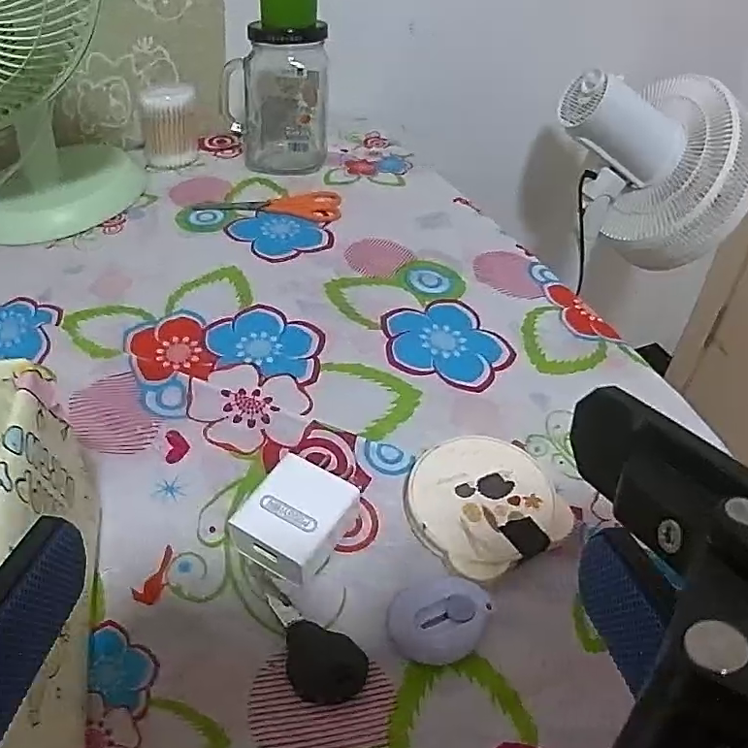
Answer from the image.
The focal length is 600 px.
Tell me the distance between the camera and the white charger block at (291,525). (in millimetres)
240 millimeters
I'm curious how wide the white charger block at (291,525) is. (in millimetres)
41 millimeters
